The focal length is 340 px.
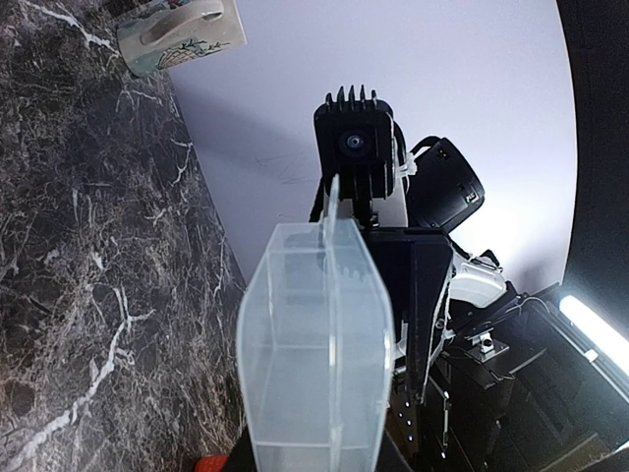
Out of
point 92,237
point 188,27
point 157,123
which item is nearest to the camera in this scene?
point 92,237

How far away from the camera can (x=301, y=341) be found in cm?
5.6

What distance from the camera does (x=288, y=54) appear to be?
57.4cm

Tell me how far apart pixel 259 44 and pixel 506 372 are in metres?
0.97

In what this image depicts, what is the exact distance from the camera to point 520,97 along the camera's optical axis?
64.0cm

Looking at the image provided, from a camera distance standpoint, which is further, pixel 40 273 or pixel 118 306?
pixel 118 306

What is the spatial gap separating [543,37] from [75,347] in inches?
38.93

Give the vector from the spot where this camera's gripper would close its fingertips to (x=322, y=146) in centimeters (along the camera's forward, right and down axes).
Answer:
(6.6, 0.6, -9.8)

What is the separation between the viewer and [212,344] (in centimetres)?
36.8

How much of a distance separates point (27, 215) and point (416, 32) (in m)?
0.71

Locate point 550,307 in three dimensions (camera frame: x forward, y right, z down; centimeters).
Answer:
(77.6, 70.2, 20.0)

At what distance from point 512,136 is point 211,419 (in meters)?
0.84

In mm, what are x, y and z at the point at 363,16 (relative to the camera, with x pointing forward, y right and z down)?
(559, 112, -434)

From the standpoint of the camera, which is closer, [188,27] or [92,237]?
[92,237]

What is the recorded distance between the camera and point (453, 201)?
0.770 feet

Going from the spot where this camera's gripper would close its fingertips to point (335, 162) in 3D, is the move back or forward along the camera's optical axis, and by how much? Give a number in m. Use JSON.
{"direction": "forward", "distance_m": 0.071}

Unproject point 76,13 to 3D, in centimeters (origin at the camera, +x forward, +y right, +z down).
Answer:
(20.5, -20.4, -19.9)

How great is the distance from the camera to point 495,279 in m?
0.40

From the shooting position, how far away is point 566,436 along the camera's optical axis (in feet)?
8.20

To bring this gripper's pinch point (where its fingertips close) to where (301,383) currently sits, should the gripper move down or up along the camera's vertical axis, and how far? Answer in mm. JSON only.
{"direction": "up", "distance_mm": 28}

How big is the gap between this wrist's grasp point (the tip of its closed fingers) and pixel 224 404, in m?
0.29

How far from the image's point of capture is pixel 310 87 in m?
0.60

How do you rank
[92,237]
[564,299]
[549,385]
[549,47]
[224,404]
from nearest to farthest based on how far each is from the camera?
[92,237], [224,404], [549,47], [564,299], [549,385]

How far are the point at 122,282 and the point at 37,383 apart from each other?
4.52 inches

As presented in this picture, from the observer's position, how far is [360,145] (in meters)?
0.15

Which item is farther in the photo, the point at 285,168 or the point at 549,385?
the point at 549,385

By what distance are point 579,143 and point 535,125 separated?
0.21m
